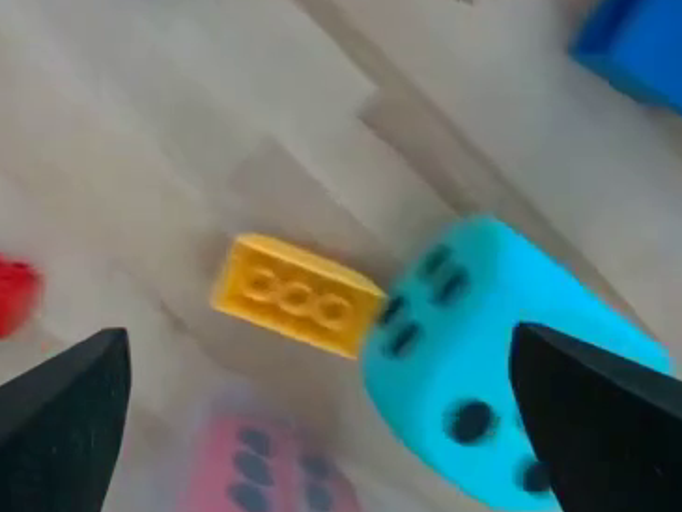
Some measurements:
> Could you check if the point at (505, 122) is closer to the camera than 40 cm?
yes
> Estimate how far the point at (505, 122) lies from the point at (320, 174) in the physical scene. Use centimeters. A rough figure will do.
8
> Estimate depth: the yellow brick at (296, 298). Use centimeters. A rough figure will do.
25
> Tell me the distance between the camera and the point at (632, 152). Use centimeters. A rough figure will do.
27
